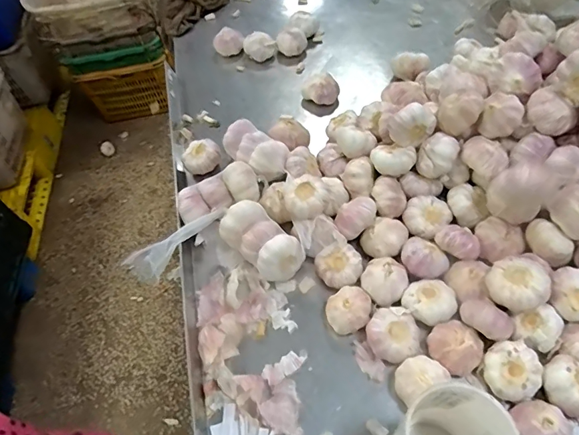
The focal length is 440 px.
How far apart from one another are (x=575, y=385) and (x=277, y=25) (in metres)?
0.852

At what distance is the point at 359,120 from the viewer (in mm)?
660

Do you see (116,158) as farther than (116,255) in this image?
Yes

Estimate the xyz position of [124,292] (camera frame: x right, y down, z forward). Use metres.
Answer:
(-0.590, 0.269, 1.579)

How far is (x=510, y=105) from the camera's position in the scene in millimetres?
550

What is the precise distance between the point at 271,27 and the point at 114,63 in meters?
1.055

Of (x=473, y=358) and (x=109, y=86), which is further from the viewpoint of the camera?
(x=109, y=86)

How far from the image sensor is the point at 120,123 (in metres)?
2.087

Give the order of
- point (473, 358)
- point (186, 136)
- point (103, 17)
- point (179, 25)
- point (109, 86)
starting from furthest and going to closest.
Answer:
point (109, 86)
point (103, 17)
point (179, 25)
point (186, 136)
point (473, 358)

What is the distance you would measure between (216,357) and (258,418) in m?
0.083

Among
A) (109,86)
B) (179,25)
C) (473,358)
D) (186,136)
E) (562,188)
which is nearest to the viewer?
(473,358)

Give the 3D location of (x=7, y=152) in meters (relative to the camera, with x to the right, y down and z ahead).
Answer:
(-1.061, -0.242, 1.656)

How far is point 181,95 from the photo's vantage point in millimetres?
832

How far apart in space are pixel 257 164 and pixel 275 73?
0.272m

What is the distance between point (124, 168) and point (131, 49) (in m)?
0.498

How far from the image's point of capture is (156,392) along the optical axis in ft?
4.519

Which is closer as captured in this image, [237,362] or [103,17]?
[237,362]

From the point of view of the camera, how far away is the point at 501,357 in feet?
1.519

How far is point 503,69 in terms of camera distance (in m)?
0.575

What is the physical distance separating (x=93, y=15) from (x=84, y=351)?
118.1cm

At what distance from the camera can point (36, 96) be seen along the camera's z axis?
6.551ft

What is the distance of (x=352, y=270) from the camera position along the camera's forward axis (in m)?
0.545

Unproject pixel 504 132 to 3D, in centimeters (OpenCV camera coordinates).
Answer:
(27.5, -10.8, 56.4)
